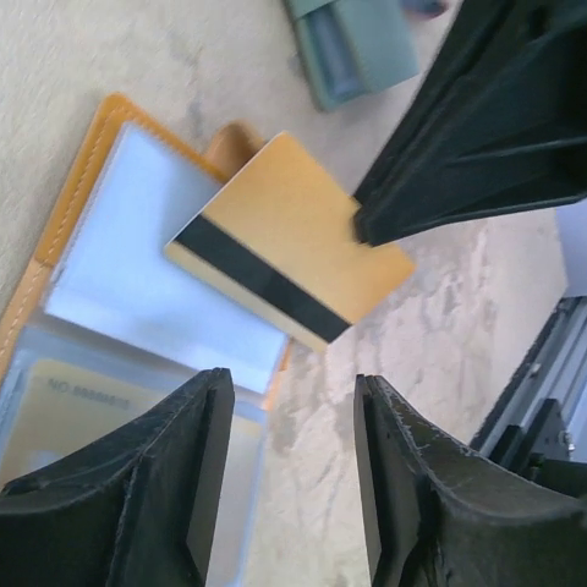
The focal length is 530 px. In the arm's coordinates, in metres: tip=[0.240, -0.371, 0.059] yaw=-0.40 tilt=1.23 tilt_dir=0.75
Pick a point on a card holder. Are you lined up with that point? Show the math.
Card holder: pixel (356, 51)
Where the gripper would land, going straight down: (182, 386)
Offset right in the picture ~ 0.058 m
Offset up in the picture ~ 0.146 m
Picture right, in the arm's axes = (cos(yaw), sin(yaw)) = (cos(-0.40), sin(-0.40)) = (0.921, -0.389)
Picture up, in the arm's axes = (-sin(yaw), cos(yaw)) = (0.389, 0.921)
Move = offset right * picture right + offset up * picture up = 0.058 * (0.921, -0.389) + 0.146 * (0.389, 0.921) = (0.110, 0.112) m
Target = tip + move = (0.240, -0.371) + (0.110, 0.112) = (0.350, -0.259) m
Distance to move = sqrt(0.110**2 + 0.112**2) = 0.157 m
Lined up (within 0.02 m)? 0.157 >= 0.02, so no
